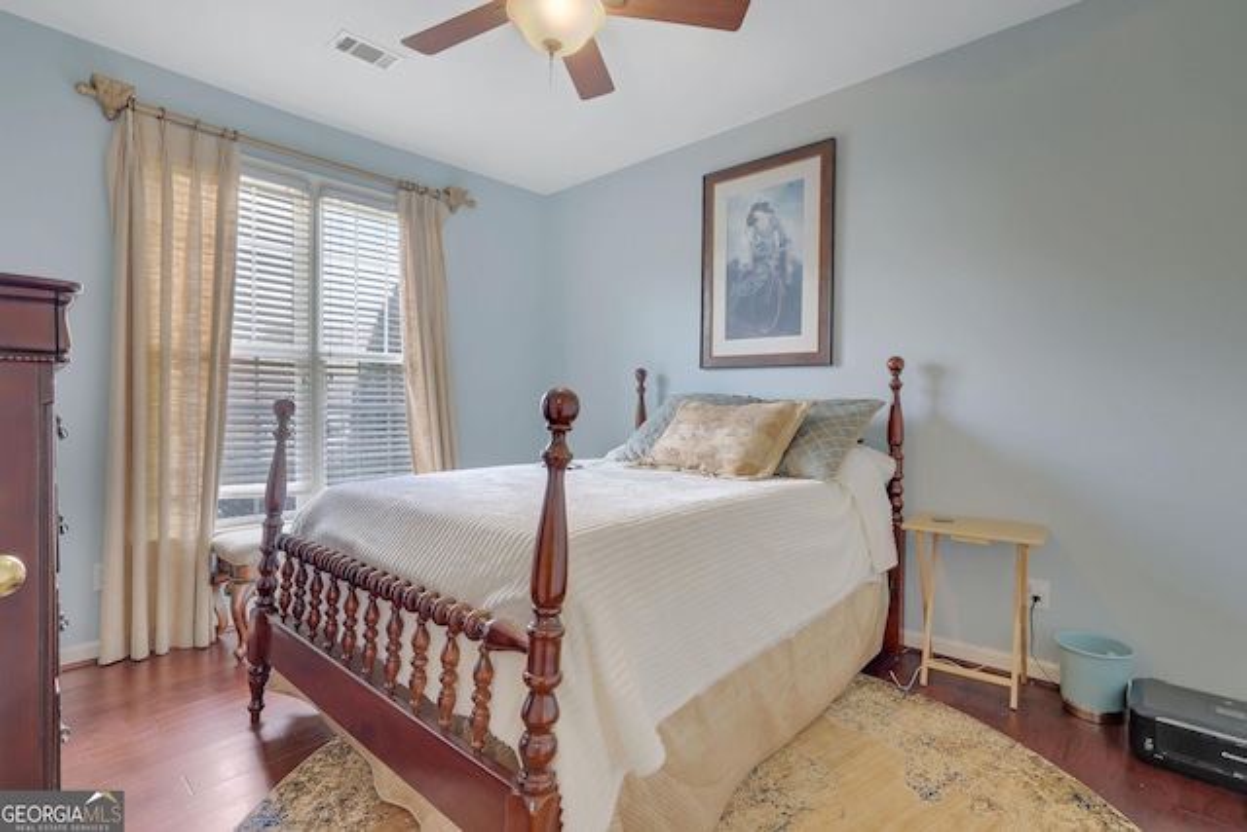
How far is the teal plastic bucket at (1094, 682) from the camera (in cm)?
208.6
